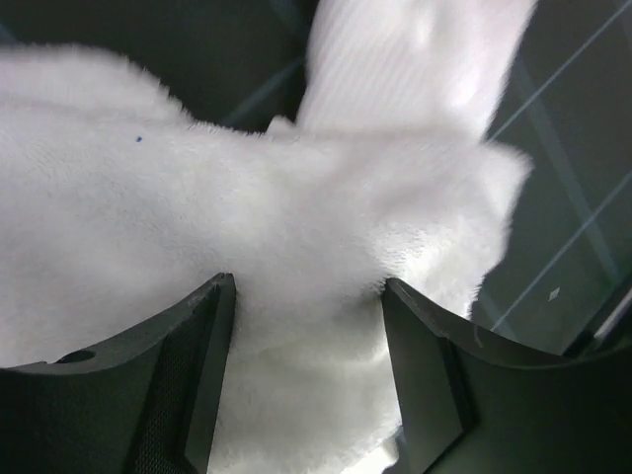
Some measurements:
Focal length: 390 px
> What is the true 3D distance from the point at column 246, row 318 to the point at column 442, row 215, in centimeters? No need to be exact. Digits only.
9
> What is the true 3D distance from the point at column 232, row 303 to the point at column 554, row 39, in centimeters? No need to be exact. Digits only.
27
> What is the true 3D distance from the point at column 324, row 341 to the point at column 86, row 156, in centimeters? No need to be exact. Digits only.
11
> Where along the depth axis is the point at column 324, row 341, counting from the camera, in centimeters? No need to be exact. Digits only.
16
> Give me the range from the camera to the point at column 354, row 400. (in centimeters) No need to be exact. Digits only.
16
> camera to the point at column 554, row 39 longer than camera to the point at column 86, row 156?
Yes
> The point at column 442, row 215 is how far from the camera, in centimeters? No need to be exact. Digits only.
16
